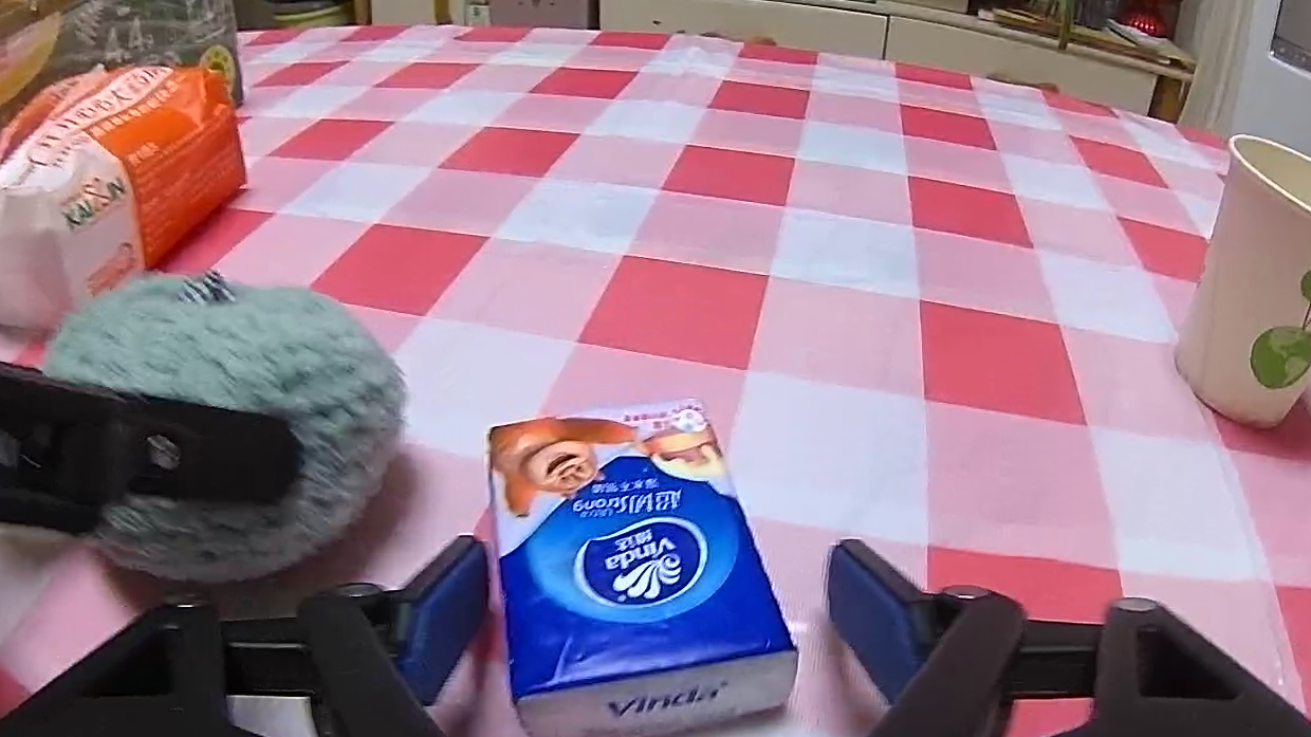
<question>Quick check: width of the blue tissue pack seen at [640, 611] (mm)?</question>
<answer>42 millimetres</answer>
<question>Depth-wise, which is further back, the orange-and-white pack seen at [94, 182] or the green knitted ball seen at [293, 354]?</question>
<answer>the orange-and-white pack</answer>
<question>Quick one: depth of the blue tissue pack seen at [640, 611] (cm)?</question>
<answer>11.9 centimetres</answer>
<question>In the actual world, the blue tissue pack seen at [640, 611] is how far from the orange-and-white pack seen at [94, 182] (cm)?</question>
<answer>24.8 centimetres</answer>
